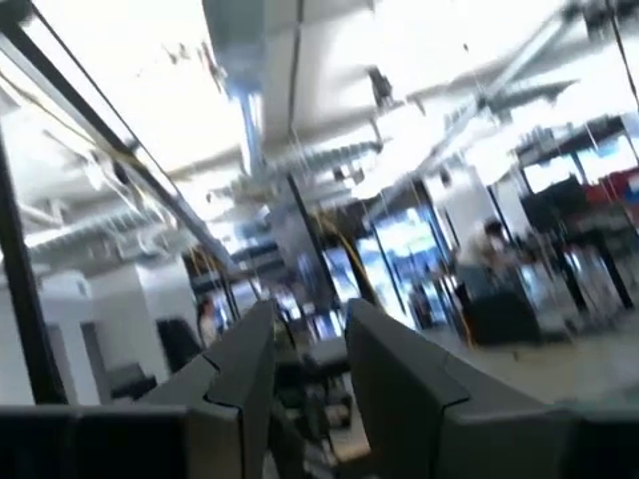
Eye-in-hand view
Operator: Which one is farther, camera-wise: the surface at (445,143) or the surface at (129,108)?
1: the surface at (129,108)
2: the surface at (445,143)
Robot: 2
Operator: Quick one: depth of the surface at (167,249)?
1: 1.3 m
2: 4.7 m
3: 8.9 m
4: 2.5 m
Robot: 2
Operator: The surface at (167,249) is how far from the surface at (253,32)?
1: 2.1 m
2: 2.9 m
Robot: 2
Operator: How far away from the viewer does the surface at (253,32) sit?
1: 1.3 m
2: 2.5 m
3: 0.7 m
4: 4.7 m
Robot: 2
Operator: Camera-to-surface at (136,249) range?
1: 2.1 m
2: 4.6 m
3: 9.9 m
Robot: 2
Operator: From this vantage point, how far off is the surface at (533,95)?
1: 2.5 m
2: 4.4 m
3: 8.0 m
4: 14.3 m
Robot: 2
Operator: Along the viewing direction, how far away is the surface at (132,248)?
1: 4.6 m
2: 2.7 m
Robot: 1
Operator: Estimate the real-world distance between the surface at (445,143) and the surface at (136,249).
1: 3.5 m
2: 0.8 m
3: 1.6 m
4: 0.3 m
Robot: 1
